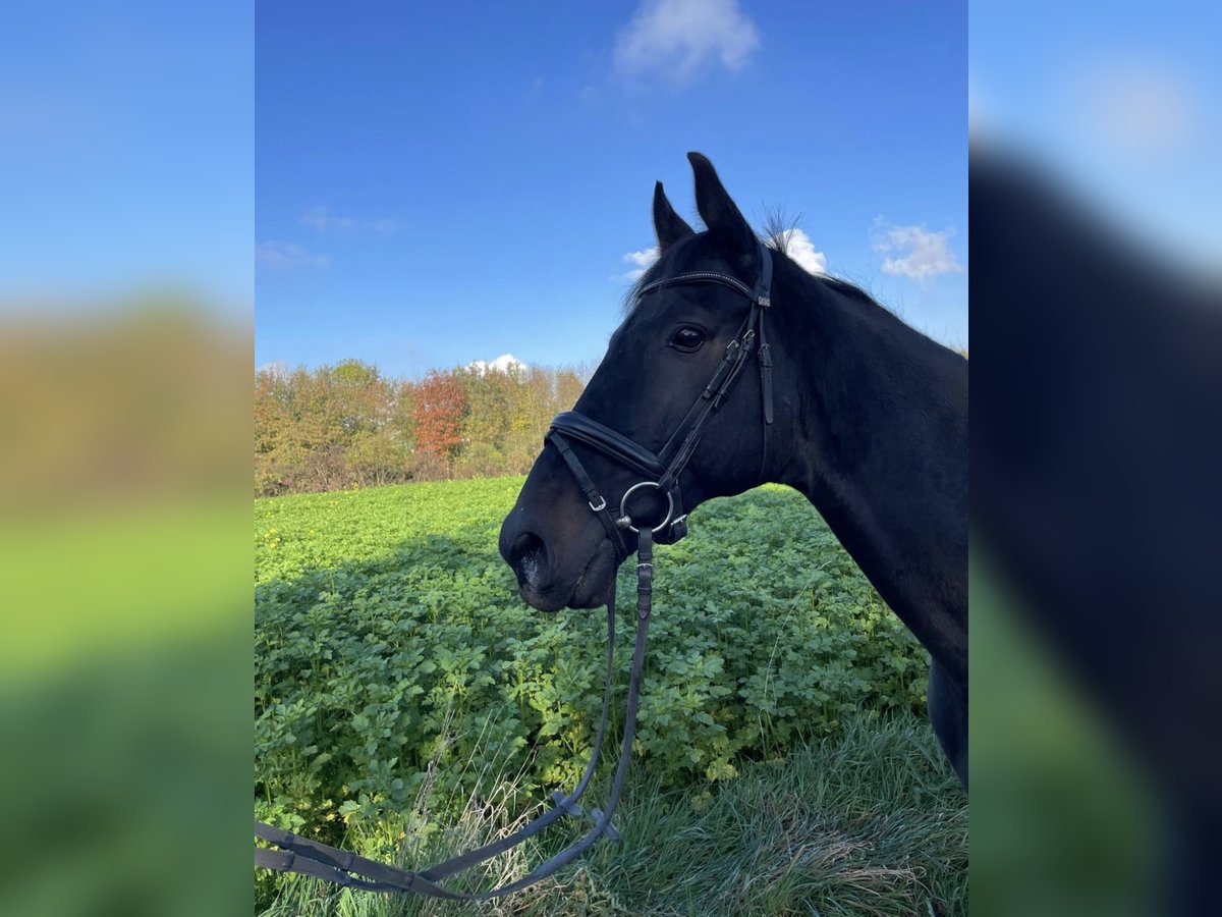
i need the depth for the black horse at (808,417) 114.5 cm
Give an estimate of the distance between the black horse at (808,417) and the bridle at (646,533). 29.8 cm
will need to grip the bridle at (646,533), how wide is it 35.0 cm
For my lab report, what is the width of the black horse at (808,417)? 57.9 cm
